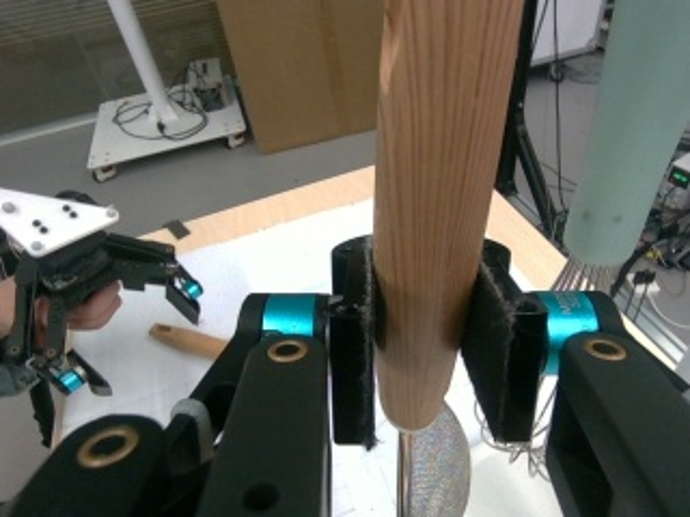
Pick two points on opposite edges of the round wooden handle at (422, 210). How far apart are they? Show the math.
True size ≈ 2.0 cm
Endpoints: (375, 205), (486, 217)
Size in the image = √((486 − 375)² + (217 − 205)²) = 112 px
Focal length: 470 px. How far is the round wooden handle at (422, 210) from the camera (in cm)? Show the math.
Depth = focal length × true size ÷ size in the image = 470 × 2.0 ÷ 112 = 8.4 cm
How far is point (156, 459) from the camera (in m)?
0.05
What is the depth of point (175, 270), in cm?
40.9
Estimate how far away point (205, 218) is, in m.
0.70
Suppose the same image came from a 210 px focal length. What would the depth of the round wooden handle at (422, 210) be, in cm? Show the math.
Depth = focal length × true size ÷ size in the image = 210 × 2.0 ÷ 112 = 3.8 cm
